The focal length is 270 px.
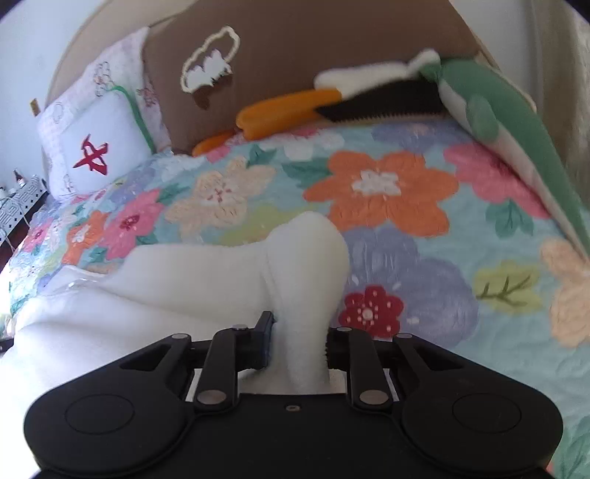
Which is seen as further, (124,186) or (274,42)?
(124,186)

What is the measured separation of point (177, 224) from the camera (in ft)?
1.217

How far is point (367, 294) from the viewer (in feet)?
0.690

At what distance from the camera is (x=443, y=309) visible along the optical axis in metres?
0.180

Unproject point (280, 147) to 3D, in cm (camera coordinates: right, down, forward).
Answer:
(-1.8, -17.0, 40.7)

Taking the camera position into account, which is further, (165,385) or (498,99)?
(498,99)

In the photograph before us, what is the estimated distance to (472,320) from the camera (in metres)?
0.166

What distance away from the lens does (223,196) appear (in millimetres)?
382

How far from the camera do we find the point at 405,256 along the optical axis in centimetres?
22.3

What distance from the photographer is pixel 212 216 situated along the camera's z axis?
13.98 inches

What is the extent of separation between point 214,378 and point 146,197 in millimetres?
490

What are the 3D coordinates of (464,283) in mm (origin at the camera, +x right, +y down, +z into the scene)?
(136, 21, 187)

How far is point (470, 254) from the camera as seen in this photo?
0.201m

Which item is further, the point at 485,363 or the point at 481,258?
the point at 481,258

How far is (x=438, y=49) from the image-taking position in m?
0.301

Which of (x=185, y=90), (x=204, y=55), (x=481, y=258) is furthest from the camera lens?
(x=185, y=90)

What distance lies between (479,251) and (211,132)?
49.4cm

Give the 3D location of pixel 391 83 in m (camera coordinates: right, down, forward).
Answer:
(0.160, -0.279, 0.358)

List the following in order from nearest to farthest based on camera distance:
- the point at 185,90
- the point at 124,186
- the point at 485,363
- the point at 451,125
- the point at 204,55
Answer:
the point at 485,363, the point at 451,125, the point at 204,55, the point at 185,90, the point at 124,186

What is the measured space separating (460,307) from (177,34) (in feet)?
2.119

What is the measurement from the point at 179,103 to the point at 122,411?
0.572m

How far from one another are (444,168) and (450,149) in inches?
1.88

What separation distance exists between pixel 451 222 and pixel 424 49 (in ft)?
1.032
